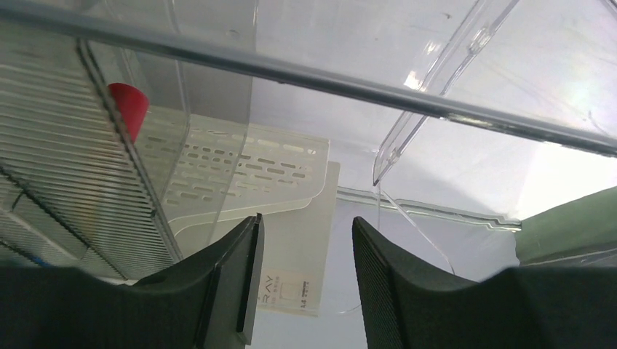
Depth estimate for the point at <65, 235>, please. -> Looking through the camera, the point at <65, 235> is about 15.3 centimeters away.
Can you measure the point at <65, 235> to the point at <351, 118>? -> The distance separating the point at <65, 235> and the point at <351, 118> is roughly 43.4 centimeters.
Let me know the depth of the point at <73, 60>. -> Along the camera's viewing axis, the point at <73, 60> is 6.9 centimeters out.
Find the distance between the point at <351, 118> and the camera. -> By my estimate, the point at <351, 118> is 52.2 centimeters from the camera.
distance from camera to the point at <484, 273>? -> The point at <484, 273> lies at roughly 84.2 centimeters from the camera.
distance from the point at <201, 278> to the point at <513, 276>? -> The segment joining the point at <201, 278> and the point at <513, 276> has a length of 5.9 centimeters.
